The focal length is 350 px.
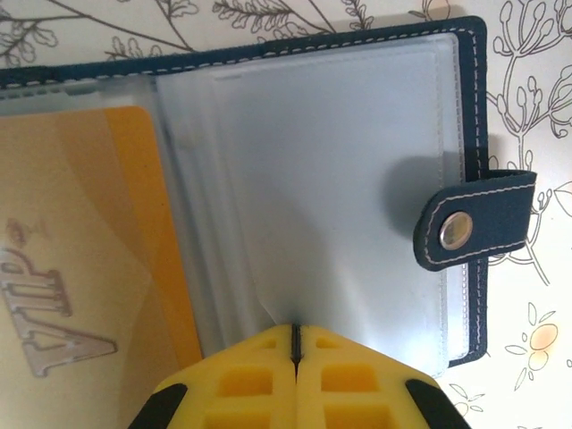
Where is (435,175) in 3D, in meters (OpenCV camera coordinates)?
(0.040, -0.011, 0.096)

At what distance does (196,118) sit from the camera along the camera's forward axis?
8.0cm

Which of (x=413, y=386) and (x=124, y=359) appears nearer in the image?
(x=413, y=386)

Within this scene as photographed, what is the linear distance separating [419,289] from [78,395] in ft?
0.307

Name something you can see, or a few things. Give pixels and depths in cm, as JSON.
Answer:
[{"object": "gold card", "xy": [134, 232], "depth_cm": 7.5}, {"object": "open navy wallet", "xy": [472, 134], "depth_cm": 9.5}]

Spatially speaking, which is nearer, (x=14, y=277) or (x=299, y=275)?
(x=14, y=277)

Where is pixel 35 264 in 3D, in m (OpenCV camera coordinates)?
(-0.052, 0.010, 0.070)

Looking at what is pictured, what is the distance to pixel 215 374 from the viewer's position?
0.067 meters

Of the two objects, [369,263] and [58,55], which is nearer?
[58,55]

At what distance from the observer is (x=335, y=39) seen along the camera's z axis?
0.084 m

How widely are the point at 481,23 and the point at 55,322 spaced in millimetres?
126

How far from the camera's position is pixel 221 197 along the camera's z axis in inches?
3.39

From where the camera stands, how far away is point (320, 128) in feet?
0.284

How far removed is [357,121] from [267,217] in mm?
33

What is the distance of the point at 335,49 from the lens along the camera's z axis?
8.4cm

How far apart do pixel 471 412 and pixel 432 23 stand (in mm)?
133

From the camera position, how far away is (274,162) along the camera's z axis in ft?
0.285

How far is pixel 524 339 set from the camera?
12.7 cm
